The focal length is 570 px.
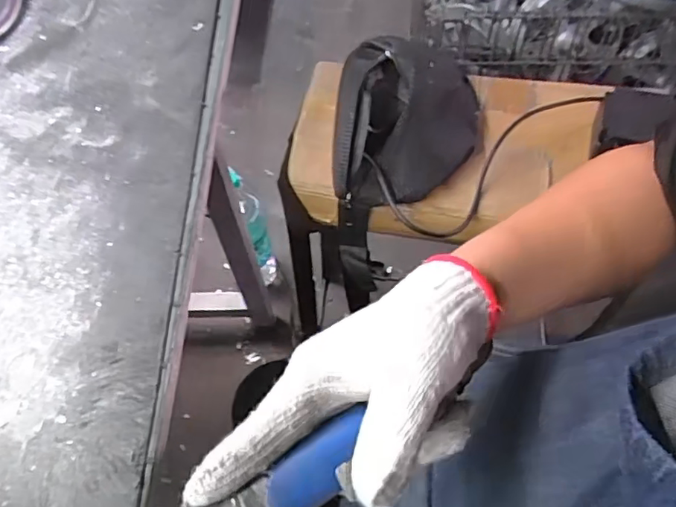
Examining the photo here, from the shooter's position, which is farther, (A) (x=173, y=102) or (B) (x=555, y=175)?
(B) (x=555, y=175)

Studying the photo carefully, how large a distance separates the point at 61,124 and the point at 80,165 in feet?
0.18

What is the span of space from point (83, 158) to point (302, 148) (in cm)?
23.6

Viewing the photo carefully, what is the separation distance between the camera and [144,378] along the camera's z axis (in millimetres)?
384

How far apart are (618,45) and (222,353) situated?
967mm

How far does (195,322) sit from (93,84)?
69.5cm

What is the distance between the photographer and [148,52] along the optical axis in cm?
55.8

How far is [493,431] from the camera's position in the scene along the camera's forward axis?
1.213 ft

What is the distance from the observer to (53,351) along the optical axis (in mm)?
397

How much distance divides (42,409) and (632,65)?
3.701ft

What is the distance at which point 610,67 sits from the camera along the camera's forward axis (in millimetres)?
1103

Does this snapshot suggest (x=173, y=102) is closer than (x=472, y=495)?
No

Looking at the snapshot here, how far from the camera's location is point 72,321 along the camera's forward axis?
408mm

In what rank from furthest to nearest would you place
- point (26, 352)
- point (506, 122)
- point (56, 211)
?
point (506, 122) > point (56, 211) > point (26, 352)

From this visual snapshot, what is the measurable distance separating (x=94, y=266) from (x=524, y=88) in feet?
1.77

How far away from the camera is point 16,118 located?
0.52 meters

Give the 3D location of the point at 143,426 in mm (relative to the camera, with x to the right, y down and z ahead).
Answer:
(-128, 114, 367)

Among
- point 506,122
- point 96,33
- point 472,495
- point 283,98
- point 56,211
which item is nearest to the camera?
point 472,495

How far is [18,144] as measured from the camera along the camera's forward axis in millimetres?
505

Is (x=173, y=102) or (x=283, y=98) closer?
(x=173, y=102)

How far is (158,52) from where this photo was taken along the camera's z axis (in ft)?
1.83

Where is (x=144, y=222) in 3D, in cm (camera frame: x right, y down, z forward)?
(-15.5, -2.4, 45.3)

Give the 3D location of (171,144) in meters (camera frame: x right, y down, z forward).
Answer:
(-0.144, -0.094, 0.494)
